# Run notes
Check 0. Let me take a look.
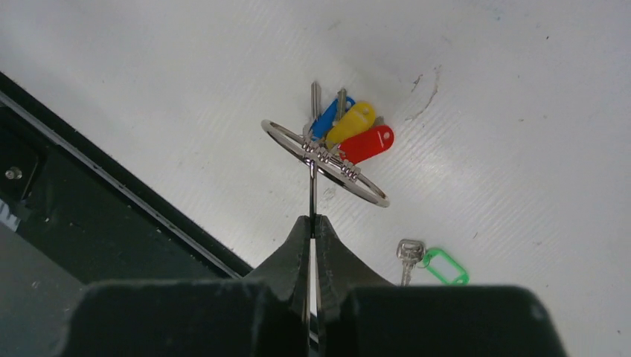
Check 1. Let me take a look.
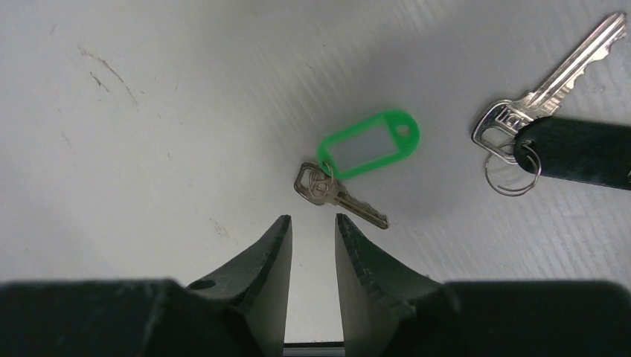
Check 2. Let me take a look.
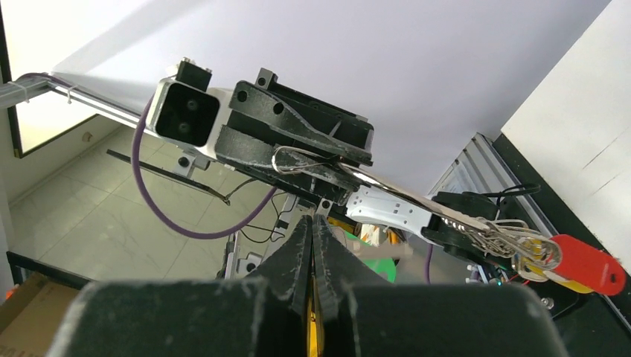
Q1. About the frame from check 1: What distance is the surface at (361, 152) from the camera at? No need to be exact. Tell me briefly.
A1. 0.15 m, roughly.

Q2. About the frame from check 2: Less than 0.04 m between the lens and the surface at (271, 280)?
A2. Nope.

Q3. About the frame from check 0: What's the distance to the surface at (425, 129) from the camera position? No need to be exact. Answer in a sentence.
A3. Its depth is about 0.26 m.

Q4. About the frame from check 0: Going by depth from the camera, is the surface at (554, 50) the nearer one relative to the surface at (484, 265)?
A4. Yep.

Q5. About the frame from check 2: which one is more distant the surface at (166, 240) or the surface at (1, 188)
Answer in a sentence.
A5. The surface at (166, 240) is farther.

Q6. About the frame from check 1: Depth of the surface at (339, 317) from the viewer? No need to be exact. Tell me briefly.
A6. About 0.22 m.

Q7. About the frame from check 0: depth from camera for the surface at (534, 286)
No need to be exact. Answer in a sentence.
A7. The camera is 0.28 m from the surface at (534, 286).

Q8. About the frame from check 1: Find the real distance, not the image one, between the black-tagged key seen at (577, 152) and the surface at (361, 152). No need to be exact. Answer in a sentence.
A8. The distance is about 0.08 m.

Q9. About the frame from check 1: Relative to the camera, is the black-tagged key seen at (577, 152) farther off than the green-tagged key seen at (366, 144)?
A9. Nope.

